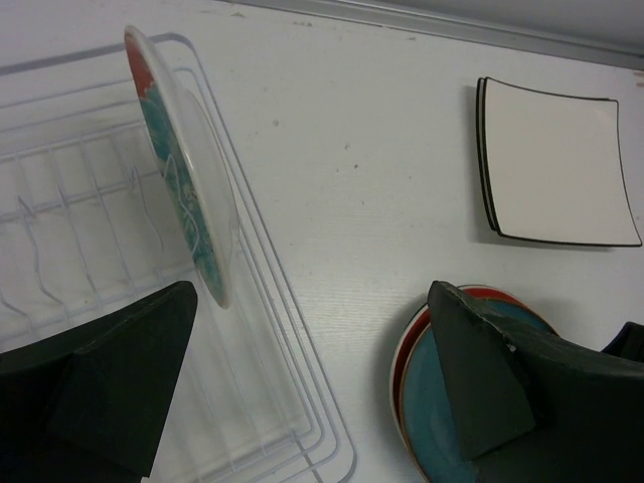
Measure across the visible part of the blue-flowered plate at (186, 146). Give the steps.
Physical span ≈ 14.6 cm
Opposite edges: (151, 42), (230, 279)
Span in pixels = √((230 - 151)² + (279 - 42)²) = 250 px
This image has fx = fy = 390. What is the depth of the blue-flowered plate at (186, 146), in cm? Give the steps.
Distance from the camera = focal length · physical span / span in pixels = 390 · 14.6 / 250 = 22.8 cm
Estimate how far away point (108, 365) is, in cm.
9.0
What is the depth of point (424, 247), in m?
0.467
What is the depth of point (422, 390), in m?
0.391
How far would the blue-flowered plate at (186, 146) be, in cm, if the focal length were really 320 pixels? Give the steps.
Distance from the camera = focal length · physical span / span in pixels = 320 · 14.6 / 250 = 18.7 cm
